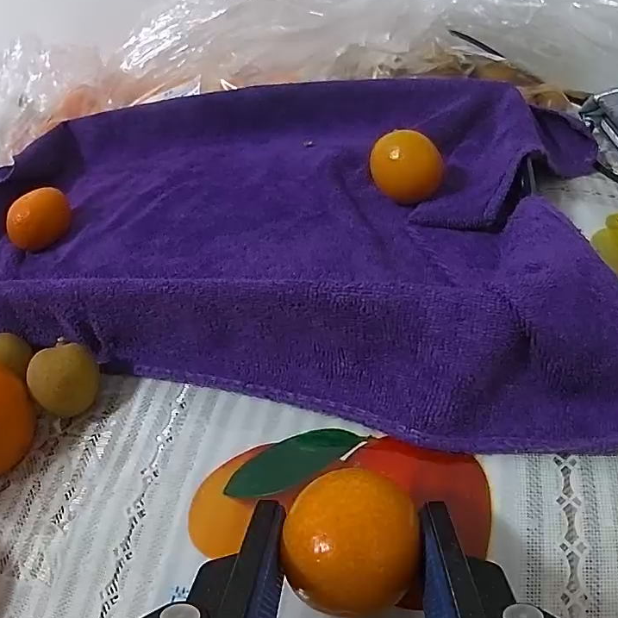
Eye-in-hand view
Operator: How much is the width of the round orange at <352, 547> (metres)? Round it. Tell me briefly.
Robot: The round orange at <352, 547> measures 0.03m across.
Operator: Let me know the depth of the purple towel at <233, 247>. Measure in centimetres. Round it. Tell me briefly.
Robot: Measured from the camera, the purple towel at <233, 247> is 23cm away.
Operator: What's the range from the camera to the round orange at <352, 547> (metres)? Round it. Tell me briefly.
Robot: The estimated depth of the round orange at <352, 547> from the camera is 0.10m.
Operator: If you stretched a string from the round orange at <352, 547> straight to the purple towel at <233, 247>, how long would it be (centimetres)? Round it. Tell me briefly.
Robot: The Euclidean distance from the round orange at <352, 547> to the purple towel at <233, 247> measures 17cm.
